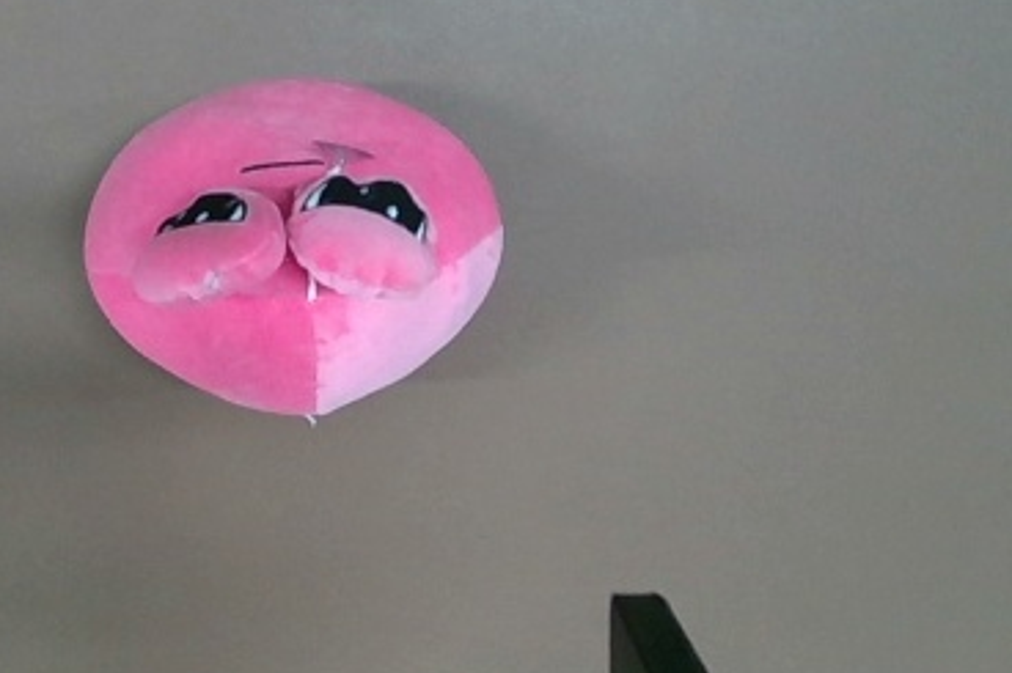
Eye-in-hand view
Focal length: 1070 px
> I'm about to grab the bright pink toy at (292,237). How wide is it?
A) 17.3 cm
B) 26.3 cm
A
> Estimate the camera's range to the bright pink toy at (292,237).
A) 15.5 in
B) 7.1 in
A
